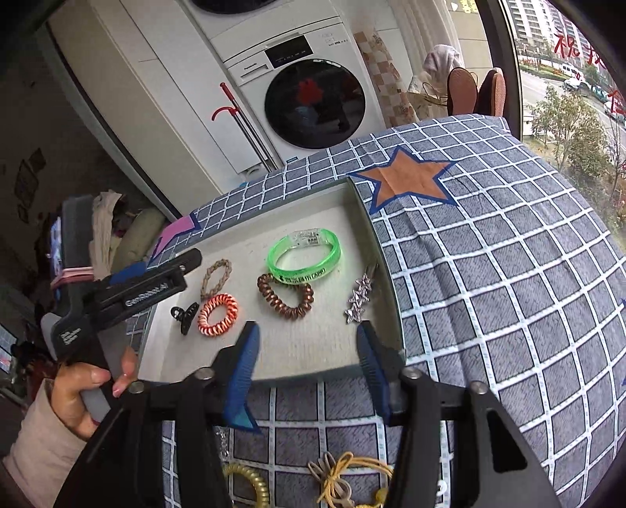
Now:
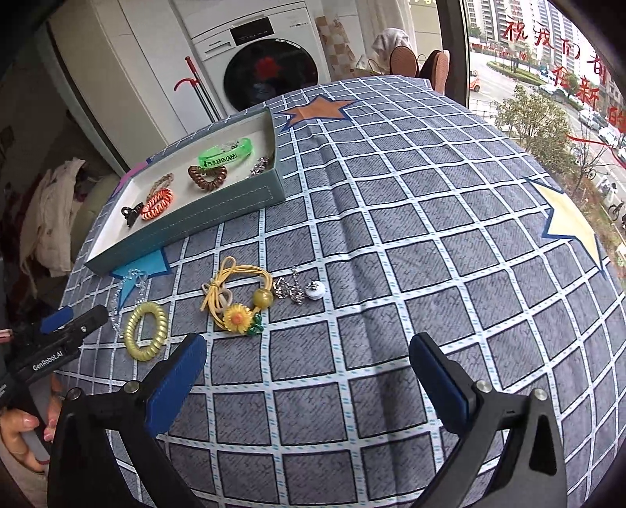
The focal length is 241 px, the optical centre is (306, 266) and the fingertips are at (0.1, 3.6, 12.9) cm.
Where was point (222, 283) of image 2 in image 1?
[336, 472]
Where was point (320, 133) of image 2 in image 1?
[427, 230]
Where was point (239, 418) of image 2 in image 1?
out of view
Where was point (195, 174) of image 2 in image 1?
[267, 291]
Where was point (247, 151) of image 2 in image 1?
[336, 259]
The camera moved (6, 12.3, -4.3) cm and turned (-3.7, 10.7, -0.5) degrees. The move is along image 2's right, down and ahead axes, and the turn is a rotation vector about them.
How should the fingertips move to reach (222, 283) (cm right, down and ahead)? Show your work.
In image 1: (336, 472)
Lens distortion: too large to triangulate
Depth by eye ≈ 17.5 cm
Right of the camera ≈ -6.4 cm
Down from the camera ≈ 1.3 cm
From the fingertips = (right, down, depth) - fingertips = (-6.4, 1.3, 17.5) - (0.1, 3.6, 12.9) = (-6.5, -2.3, 4.6) cm
Between the fingers? no
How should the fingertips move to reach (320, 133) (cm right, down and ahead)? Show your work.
In image 1: (427, 230)
Lens distortion: too large to triangulate
Depth by eye ≈ 27.6 cm
Right of the camera ≈ 1.8 cm
Down from the camera ≈ -17.3 cm
From the fingertips = (right, down, depth) - fingertips = (1.8, -17.3, 27.6) - (0.1, 3.6, 12.9) = (1.7, -20.9, 14.7) cm
Between the fingers? no
